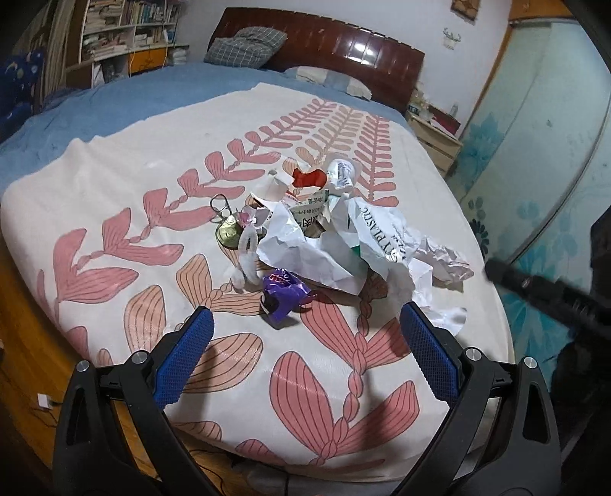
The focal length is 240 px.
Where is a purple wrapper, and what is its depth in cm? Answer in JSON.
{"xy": [285, 292], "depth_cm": 15.5}
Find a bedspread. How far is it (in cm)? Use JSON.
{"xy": [115, 172], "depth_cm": 25.2}
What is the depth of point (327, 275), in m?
0.176
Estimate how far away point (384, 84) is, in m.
1.472
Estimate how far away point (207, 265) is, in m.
0.206
